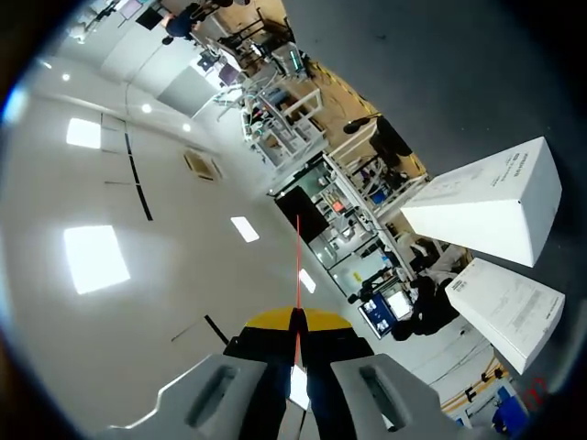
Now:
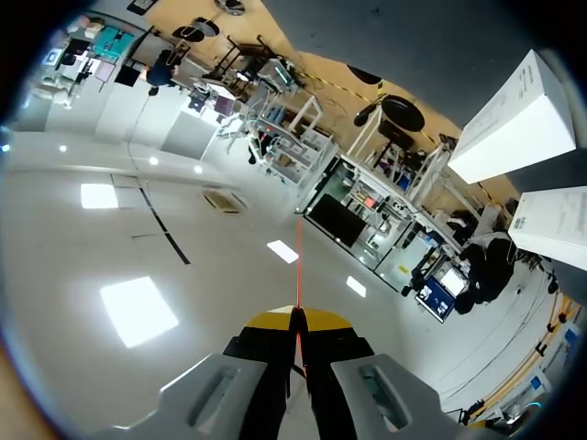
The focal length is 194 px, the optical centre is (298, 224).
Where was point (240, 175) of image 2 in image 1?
[225, 144]
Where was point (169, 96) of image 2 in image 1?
[181, 49]
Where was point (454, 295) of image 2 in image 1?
[397, 317]
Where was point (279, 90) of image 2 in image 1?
[287, 74]
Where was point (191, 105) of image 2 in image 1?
[200, 63]
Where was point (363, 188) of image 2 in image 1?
[336, 191]
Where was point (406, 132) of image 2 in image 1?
[395, 152]
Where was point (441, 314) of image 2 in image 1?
[380, 331]
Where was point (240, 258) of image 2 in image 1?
[202, 225]
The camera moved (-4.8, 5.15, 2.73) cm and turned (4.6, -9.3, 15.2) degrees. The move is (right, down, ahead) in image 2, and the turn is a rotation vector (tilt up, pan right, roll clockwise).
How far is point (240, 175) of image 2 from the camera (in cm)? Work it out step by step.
In image 1: (225, 144)
Lens distortion: too large to triangulate
Depth by eye ≈ 537.2 cm
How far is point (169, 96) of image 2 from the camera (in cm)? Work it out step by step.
In image 1: (181, 49)
Lens distortion: too large to triangulate
Depth by eye ≈ 319.0 cm
